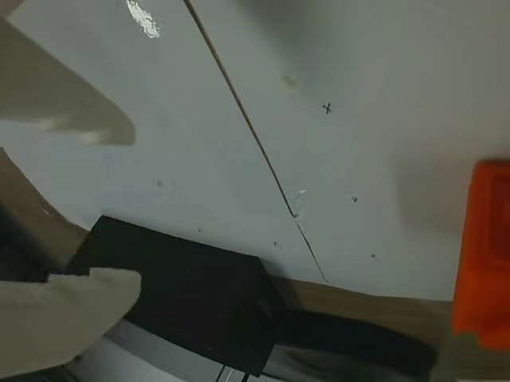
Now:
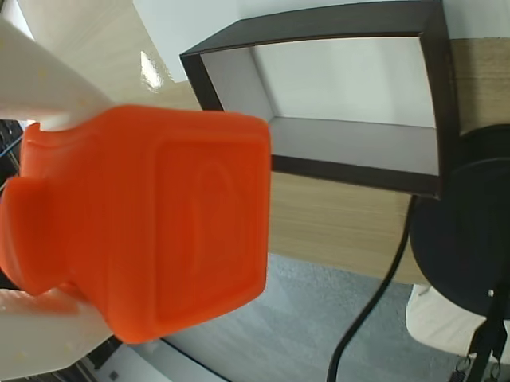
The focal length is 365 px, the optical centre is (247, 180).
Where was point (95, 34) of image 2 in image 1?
out of view
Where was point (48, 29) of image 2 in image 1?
out of view
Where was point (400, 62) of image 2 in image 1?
hidden
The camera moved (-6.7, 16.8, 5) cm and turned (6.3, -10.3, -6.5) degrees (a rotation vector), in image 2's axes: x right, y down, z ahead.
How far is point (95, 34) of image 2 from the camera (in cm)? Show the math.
Same point in image 1: out of view, so can't triangulate
Depth ≈ 37.5 cm
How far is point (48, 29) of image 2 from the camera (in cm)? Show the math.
Same point in image 1: out of view, so can't triangulate
Depth ≈ 44.3 cm
